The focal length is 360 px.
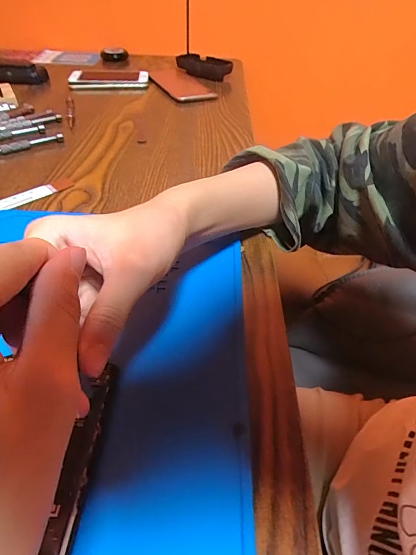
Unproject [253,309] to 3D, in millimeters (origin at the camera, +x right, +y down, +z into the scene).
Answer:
(34, 24, 272)

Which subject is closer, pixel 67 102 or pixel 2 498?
pixel 2 498

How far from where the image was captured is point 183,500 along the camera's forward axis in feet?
0.579

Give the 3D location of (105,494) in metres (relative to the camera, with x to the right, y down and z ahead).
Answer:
(-0.049, 0.105, 0.175)

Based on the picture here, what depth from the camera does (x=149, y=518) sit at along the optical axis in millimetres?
171

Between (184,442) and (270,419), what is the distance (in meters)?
0.050

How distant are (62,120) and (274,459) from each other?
51.3cm

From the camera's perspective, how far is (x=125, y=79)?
25.20 inches

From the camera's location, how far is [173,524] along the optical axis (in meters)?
0.170

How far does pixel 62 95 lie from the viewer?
58.7cm

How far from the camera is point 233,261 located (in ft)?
1.009

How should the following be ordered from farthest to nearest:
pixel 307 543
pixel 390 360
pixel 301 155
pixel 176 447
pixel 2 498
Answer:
pixel 390 360 → pixel 301 155 → pixel 176 447 → pixel 307 543 → pixel 2 498

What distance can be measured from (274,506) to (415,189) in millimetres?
263

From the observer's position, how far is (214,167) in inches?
16.78

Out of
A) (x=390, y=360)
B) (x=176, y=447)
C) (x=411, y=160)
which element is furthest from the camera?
(x=390, y=360)

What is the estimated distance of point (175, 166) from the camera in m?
0.424

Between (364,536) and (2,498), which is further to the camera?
(364,536)

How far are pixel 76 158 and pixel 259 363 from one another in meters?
0.345

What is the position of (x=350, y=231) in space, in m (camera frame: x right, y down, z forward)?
(0.142, -0.046, 0.359)

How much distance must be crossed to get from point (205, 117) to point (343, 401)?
45.7 cm

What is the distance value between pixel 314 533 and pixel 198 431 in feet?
0.237

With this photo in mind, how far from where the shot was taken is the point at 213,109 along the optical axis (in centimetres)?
57.5

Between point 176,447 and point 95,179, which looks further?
point 95,179
